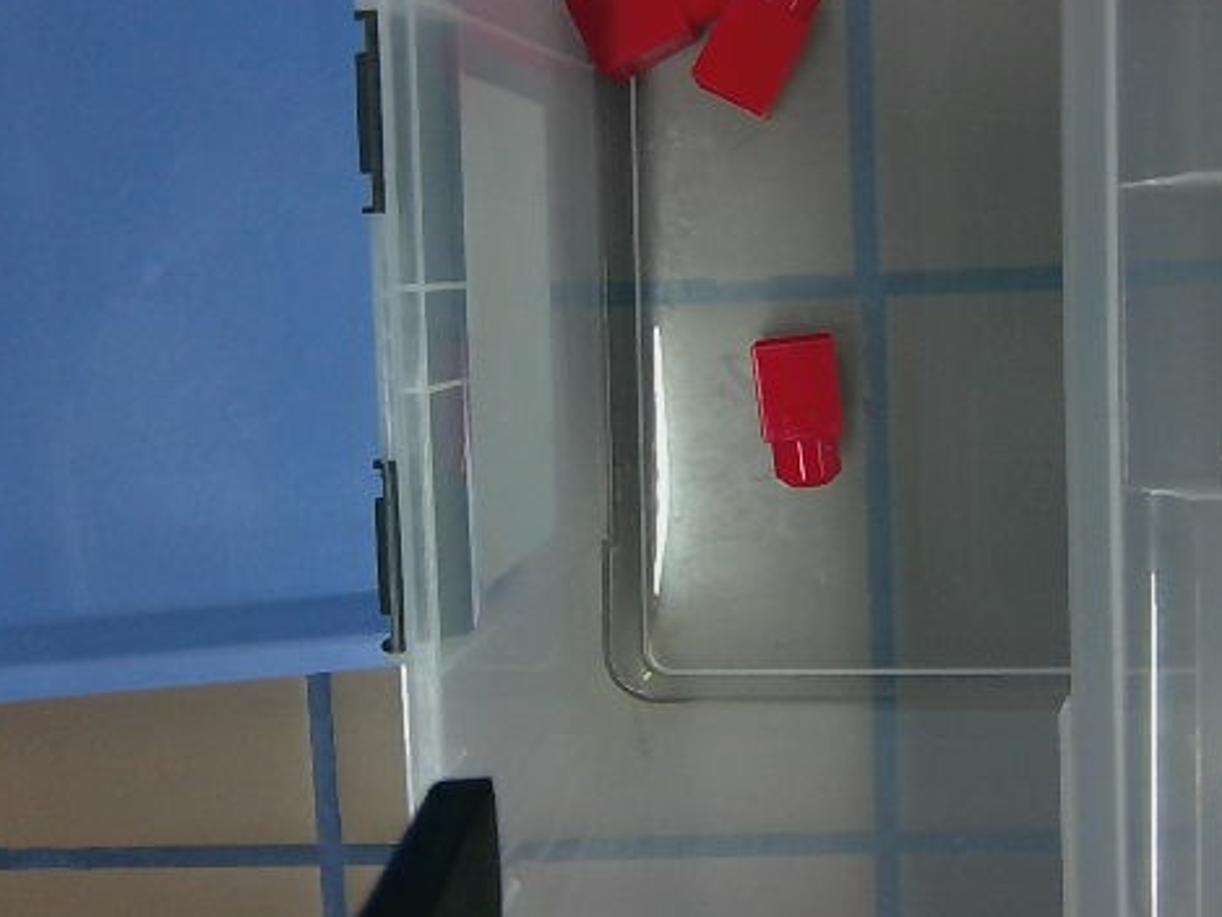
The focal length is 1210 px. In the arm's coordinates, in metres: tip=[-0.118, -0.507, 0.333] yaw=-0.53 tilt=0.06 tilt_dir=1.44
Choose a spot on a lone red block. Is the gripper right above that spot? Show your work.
Lone red block: at (801, 405)
Where the gripper would land: (823, 469)
Offset right in the picture ~ -0.008 m
Offset up in the picture ~ 0.025 m
Picture right, in the arm's axes = (cos(yaw), sin(yaw)) = (cos(-0.53), sin(-0.53)) = (0.863, -0.506)
Picture up, in the arm's axes = (-sin(yaw), cos(yaw)) = (0.506, 0.863)
Move = offset right * picture right + offset up * picture up = -0.008 * (0.863, -0.506) + 0.025 * (0.506, 0.863) = (0.006, 0.026) m
New position = tip + move = (-0.118, -0.507) + (0.006, 0.026) = (-0.112, -0.481) m
Distance to move = sqrt(0.006**2 + 0.026**2) = 0.027 m
Lined up (within 0.02 m)? 0.027 >= 0.02, so no
